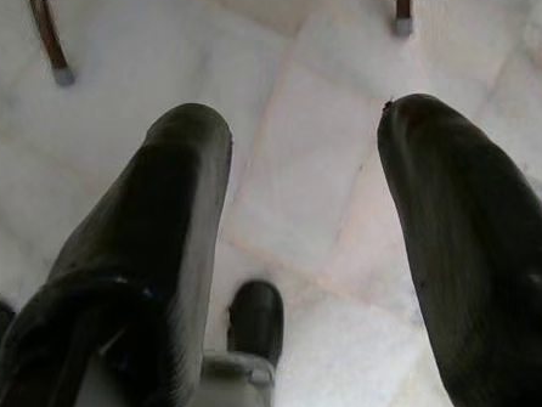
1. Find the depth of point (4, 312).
Approximately 64.5 cm.
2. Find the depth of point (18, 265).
Approximately 65.4 cm.
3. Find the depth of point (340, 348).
Approximately 63.7 cm.
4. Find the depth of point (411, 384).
Approximately 63.2 cm.
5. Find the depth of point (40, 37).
Approximately 59.5 cm.
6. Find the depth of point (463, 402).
Approximately 8.3 cm.
